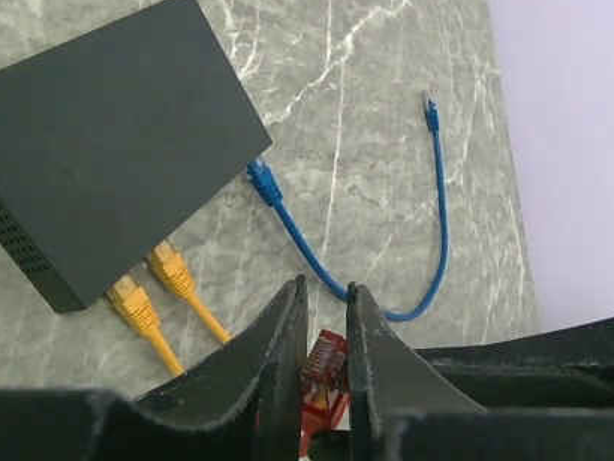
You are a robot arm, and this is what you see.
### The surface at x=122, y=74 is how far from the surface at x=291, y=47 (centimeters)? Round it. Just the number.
18

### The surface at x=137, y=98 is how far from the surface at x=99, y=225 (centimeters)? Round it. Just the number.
7

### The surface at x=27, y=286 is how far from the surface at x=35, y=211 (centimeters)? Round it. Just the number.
4

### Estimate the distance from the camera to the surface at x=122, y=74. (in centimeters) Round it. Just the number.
29

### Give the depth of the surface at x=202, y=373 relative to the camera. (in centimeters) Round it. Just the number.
9

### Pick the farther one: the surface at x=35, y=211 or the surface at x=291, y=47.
surface at x=291, y=47

